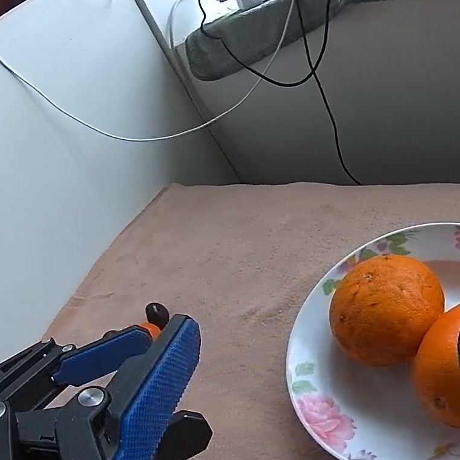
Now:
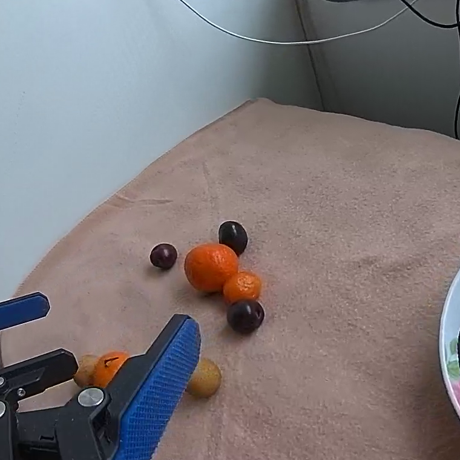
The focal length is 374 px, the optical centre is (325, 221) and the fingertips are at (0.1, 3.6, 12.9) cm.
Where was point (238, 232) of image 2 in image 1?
[158, 310]
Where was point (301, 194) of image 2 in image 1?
[203, 267]
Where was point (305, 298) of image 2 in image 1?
[209, 351]
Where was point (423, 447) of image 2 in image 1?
[298, 450]
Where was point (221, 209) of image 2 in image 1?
[149, 292]
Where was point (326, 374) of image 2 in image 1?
[228, 406]
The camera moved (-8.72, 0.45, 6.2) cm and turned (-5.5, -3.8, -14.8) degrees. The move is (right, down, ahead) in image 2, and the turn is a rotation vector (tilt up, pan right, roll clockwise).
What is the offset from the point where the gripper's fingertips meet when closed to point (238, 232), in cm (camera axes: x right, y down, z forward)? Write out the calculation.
In image 1: (158, 310)
Lens distortion: too large to triangulate
Estimated depth: about 29.2 cm
Right of the camera: about -7.0 cm
Down from the camera: about 0.9 cm
From the fingertips = (right, down, depth) - fingertips = (-7.0, 0.9, 29.2) - (0.1, 3.6, 12.9) = (-7.1, -2.7, 16.3) cm
Would the fingertips close on that exact spot? no
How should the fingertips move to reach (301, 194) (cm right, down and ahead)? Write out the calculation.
In image 1: (203, 267)
Lens distortion: too large to triangulate
Estimated depth: about 33.3 cm
Right of the camera = (x - centre x) * depth / focal length = (301 - 325) * 33.3 / 374 = -2.1 cm
Down from the camera = (y - centre y) * depth / focal length = (194 - 221) * 33.3 / 374 = -2.4 cm
From the fingertips = (right, down, depth) - fingertips = (-2.1, -2.4, 33.3) - (0.1, 3.6, 12.9) = (-2.2, -6.0, 20.4) cm
Would the fingertips close on that exact spot? no
